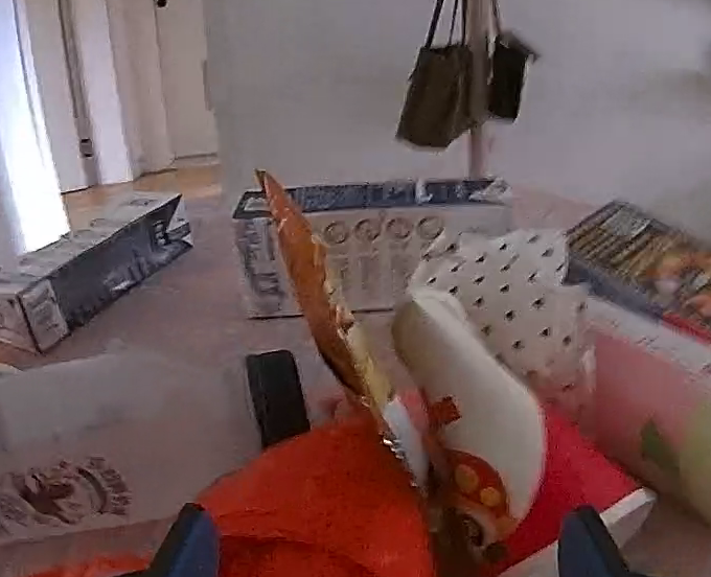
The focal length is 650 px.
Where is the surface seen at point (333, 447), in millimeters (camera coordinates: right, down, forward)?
(-6, 40, 160)

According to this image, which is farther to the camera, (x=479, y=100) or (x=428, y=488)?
(x=479, y=100)

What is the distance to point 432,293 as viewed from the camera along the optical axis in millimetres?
173

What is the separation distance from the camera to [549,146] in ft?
5.759

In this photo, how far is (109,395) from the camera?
191mm

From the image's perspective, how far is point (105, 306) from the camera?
1.126 ft

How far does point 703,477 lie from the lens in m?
0.164

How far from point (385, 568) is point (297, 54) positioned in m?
1.724

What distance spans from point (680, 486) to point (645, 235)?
0.122 m

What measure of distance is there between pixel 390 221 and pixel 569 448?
0.175 m

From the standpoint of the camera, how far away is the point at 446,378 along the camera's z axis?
15.9 centimetres

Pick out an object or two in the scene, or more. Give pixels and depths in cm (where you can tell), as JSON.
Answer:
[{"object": "bottle", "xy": [62, 458], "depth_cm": 18.7}, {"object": "spotted paper bag", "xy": [511, 291], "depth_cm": 21.6}, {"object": "pink-and-green pack", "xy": [700, 437], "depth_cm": 16.5}, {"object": "gold snack wrapper", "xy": [323, 301]}, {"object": "red cup", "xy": [578, 471], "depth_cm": 14.4}, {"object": "magazine", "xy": [679, 270], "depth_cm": 23.6}]

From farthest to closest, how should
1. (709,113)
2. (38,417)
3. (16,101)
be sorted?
(16,101), (709,113), (38,417)

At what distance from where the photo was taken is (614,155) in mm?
1750

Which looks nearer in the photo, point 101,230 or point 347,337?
point 347,337

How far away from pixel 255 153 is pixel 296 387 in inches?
67.10

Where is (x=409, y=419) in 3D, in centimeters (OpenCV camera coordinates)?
(1.3, 3.2, 15.6)

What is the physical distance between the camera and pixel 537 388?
0.651 ft
